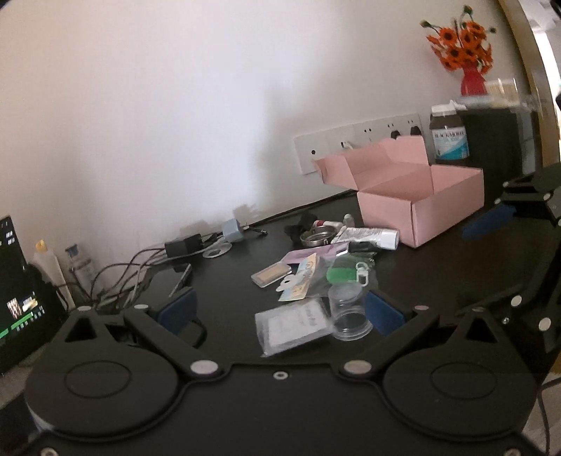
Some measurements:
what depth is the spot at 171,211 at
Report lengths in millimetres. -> About 540 mm.
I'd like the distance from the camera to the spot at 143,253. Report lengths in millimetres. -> About 533 mm.
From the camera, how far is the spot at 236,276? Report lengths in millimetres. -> About 357 mm.
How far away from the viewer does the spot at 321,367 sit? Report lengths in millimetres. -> About 58 mm.
